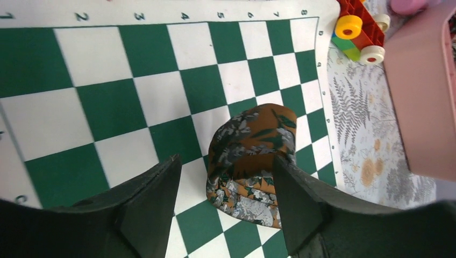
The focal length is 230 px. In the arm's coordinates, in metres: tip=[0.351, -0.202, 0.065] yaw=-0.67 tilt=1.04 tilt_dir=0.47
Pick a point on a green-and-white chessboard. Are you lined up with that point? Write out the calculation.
Green-and-white chessboard: pixel (130, 73)
Spot straight below the gripper: (225, 160)
Gap right in the image ~ -0.048 m
Gap up in the image ~ 0.061 m
Image right, in the arm's axes = (cos(yaw), sin(yaw)) = (cos(-0.67), sin(-0.67)) = (0.784, -0.621)
Image up, in the arm's axes = (-sin(yaw), cos(yaw)) = (0.621, 0.784)
Move = gap right * image right + gap up * image up = -0.048 * (0.784, -0.621) + 0.061 * (0.621, 0.784) = (0.000, 0.078) m
Goal = tip + move = (0.351, -0.202) + (0.000, 0.078) = (0.351, -0.124) m
Distance to move = sqrt(0.000**2 + 0.078**2) = 0.078 m
Lined up (within 0.02 m)? 0.078 >= 0.02, so no
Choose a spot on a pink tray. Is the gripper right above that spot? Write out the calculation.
Pink tray: pixel (418, 63)
Spot straight below the gripper: (225, 160)
Gap right in the image ~ 0.366 m
Gap up in the image ~ 0.134 m
Image right, in the arm's axes = (cos(yaw), sin(yaw)) = (cos(-0.67), sin(-0.67)) = (0.784, -0.621)
Image up, in the arm's axes = (-sin(yaw), cos(yaw)) = (0.621, 0.784)
Move = gap right * image right + gap up * image up = 0.366 * (0.784, -0.621) + 0.134 * (0.621, 0.784) = (0.370, -0.122) m
Goal = tip + move = (0.351, -0.202) + (0.370, -0.122) = (0.721, -0.324) m
Distance to move = sqrt(0.370**2 + (-0.122)**2) = 0.390 m
Lined up (within 0.02 m)? 0.390 >= 0.02, so no
